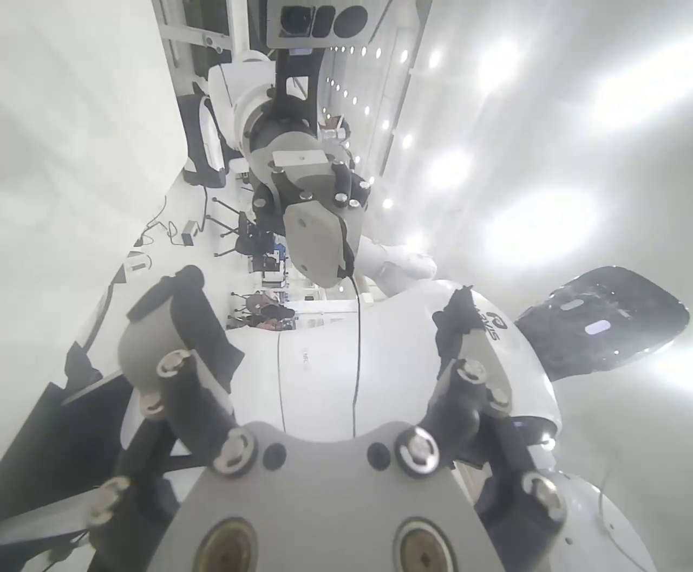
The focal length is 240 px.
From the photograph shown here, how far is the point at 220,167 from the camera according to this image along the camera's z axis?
217.2 cm

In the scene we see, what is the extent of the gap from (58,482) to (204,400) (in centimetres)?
57.8

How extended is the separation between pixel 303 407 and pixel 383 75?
6.858m

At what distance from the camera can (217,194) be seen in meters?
3.269

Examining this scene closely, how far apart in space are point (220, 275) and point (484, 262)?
4.181 metres

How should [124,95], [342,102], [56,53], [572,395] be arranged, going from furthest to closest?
[342,102]
[572,395]
[124,95]
[56,53]

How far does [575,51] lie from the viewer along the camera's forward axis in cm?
281.1

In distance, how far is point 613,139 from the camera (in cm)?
261.7

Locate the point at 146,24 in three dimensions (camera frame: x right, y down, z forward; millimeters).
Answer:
(-325, -451, 419)

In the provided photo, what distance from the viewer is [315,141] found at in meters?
0.190

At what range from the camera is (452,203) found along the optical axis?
4.398 meters

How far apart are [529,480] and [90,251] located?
0.422 metres

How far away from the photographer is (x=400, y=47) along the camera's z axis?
4.793m

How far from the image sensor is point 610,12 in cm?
255.2

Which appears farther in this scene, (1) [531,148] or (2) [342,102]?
(2) [342,102]

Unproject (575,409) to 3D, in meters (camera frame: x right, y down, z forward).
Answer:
(2.835, 1.464, 2.824)

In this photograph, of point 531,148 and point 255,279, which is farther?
point 255,279
